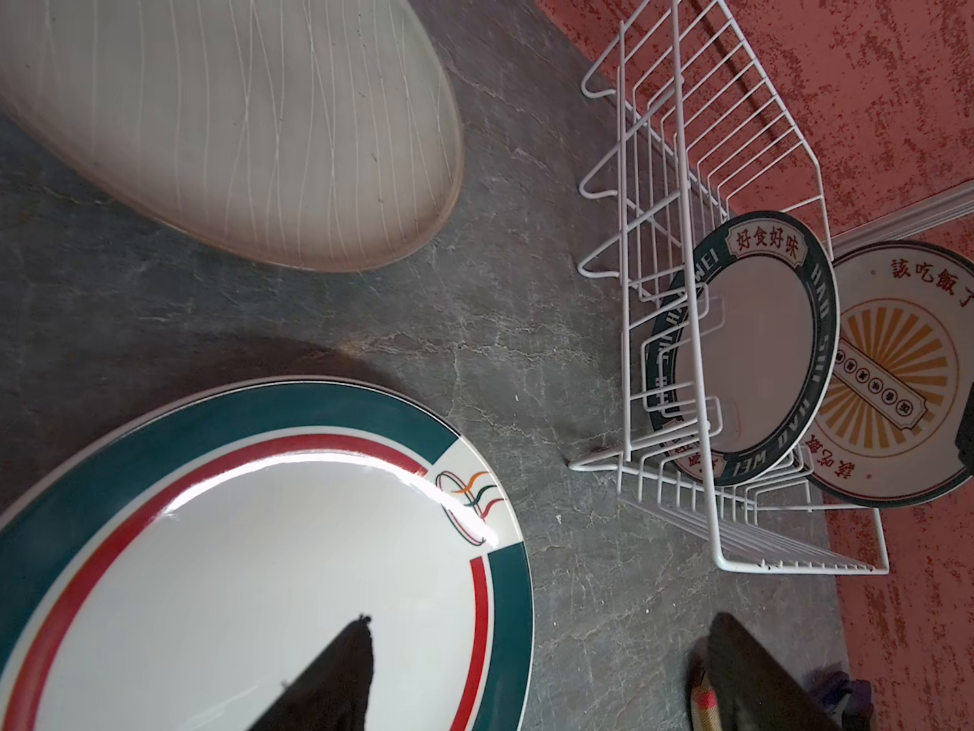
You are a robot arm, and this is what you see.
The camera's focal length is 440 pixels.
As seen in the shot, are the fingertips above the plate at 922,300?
No
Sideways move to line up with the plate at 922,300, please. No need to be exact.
0.29 meters right
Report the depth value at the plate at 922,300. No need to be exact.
About 0.33 meters
